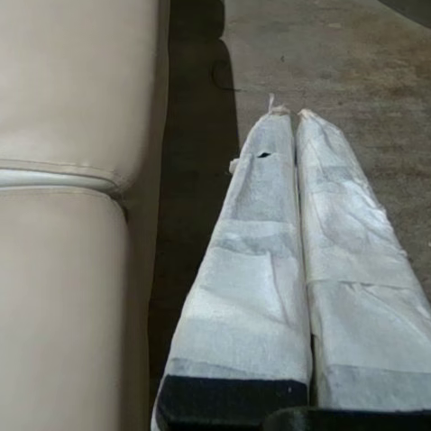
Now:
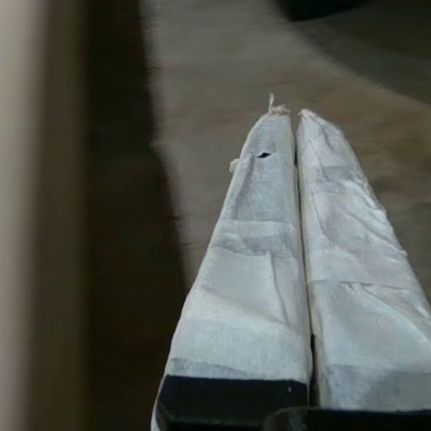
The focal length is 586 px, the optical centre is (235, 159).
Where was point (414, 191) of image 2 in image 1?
[430, 98]
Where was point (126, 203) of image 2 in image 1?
[191, 77]
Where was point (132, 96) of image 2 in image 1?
[203, 4]
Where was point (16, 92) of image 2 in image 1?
out of view
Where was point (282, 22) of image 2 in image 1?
out of view
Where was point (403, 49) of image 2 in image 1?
out of view
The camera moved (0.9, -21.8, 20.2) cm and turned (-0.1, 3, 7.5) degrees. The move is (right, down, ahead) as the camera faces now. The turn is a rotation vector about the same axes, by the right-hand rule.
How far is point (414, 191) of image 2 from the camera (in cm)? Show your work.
Same point in image 1: (430, 98)
Lens distortion: small
Corrected for the turn = (430, 98) rotated by (0.1, -3, -7.5) degrees = (387, 75)
Parallax in y = 75 - 191 = -116 px
Pixels from centre = 75 - 159 = -84 px
Depth = (focal length × move down - pixels from centre × move ahead) / parallax = (586 × (-21.8) - (-84) × 20.2) / (-116) = (-12774.8 - (-1696.8)) / (-116) = -11078 / (-116) = 95.5 cm
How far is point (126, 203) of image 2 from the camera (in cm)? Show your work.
Same point in image 1: (191, 77)
Lens distortion: small
Corrected for the turn = (191, 77) rotated by (0.1, -3, -7.5) degrees = (150, 84)
Parallax in y = 84 - 203 = -119 px
Pixels from centre = 84 - 159 = -75 px
Depth = (focal length × move down - pixels from centre × move ahead) / parallax = (586 × (-21.8) - (-75) × 20.2) / (-119) = (-12774.8 - (-1515)) / (-119) = -11259.8 / (-119) = 94.6 cm
